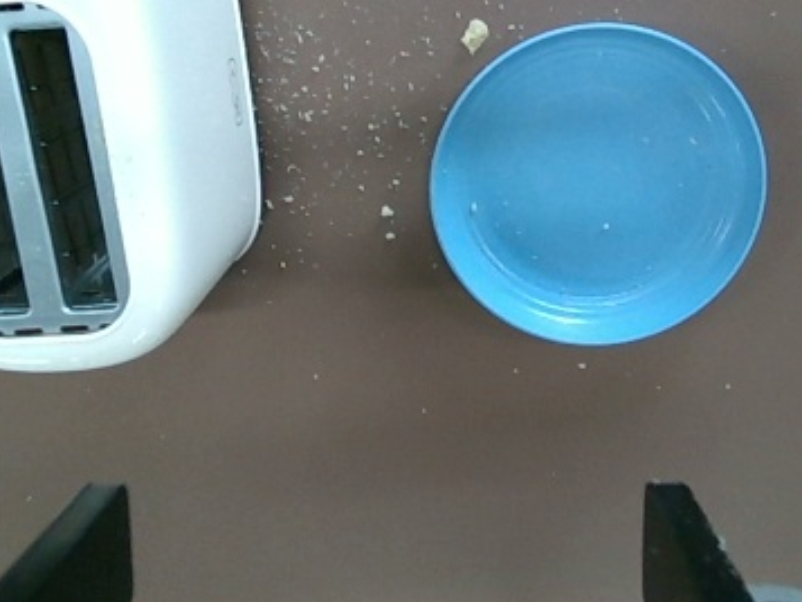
1. What is the distance between the camera and the blue plate? Roughly is fine.
approximately 53 centimetres
2. The blue plate width? Roughly is fine.
approximately 20 centimetres
3. How far away does the white toaster sit from the point where this was shot? Roughly is fine.
approximately 38 centimetres
